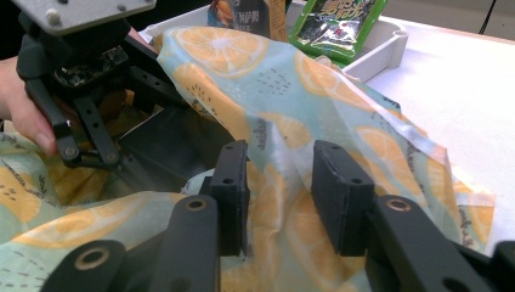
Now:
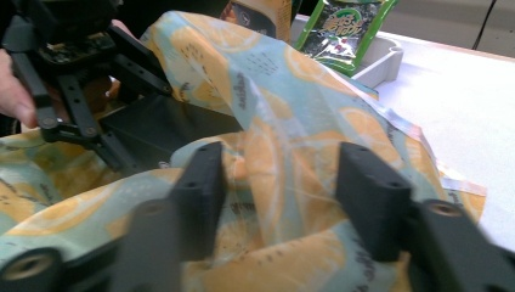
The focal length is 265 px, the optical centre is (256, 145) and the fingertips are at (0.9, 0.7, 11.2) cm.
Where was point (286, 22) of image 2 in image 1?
[280, 2]
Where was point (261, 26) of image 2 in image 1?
[253, 7]
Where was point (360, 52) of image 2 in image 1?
[361, 37]
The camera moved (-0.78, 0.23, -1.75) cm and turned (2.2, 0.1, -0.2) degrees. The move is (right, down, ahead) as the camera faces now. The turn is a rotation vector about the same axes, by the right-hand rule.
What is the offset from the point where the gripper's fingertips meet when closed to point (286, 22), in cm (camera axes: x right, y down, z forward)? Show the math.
Same point in image 1: (280, 2)
Lens distortion: small
Without the rotation = (280, 2) rotated by (-2.2, -0.1, 0.2) degrees = (280, 15)
Parallax in y = 15 − 22 = -7 px, too small to triangulate
Estimated depth ≈ 25.9 cm
Right of the camera = (x − centre x) × depth ÷ focal length = (286 − 256) × 25.9 ÷ 265 = 2.9 cm
Down from the camera = (y − centre y) × depth ÷ focal length = (22 − 145) × 25.9 ÷ 265 = -12.0 cm
From the fingertips = (right, down, depth) − fingertips = (2.9, -12.0, 25.9) − (0.9, 0.7, 11.2) = (2.0, -12.7, 14.7) cm
Would closing now pinch that exact spot? no
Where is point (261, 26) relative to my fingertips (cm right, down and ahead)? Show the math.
Same point in image 1: (253, 7)
Lens distortion: small
Without the rotation = (253, 7) rotated by (-2.2, -0.1, 0.2) degrees = (253, 20)
Parallax in x = 253 − 261 = -8 px, too small to triangulate
Estimated depth ≈ 25.0 cm
Right of the camera = (x − centre x) × depth ÷ focal length = (261 − 256) × 25.0 ÷ 265 = 0.5 cm
Down from the camera = (y − centre y) × depth ÷ focal length = (26 − 145) × 25.0 ÷ 265 = -11.2 cm
From the fingertips = (right, down, depth) − fingertips = (0.5, -11.2, 25.0) − (0.9, 0.7, 11.2) = (-0.4, -11.9, 13.8) cm
Would closing now pinch that exact spot? no
